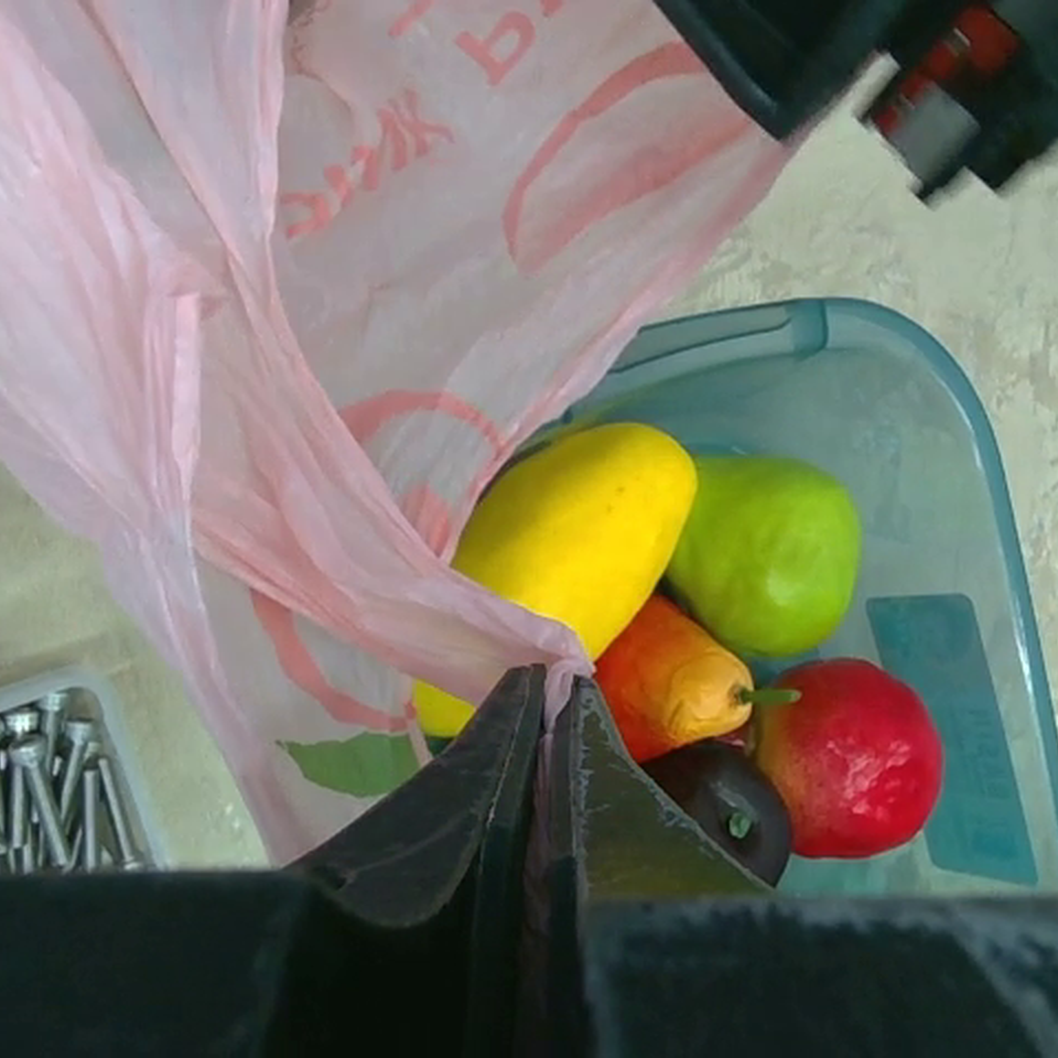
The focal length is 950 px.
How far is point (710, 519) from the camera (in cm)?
31.9
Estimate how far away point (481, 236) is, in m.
0.191
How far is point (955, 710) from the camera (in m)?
0.376
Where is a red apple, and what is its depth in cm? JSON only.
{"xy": [851, 754], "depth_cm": 32.8}
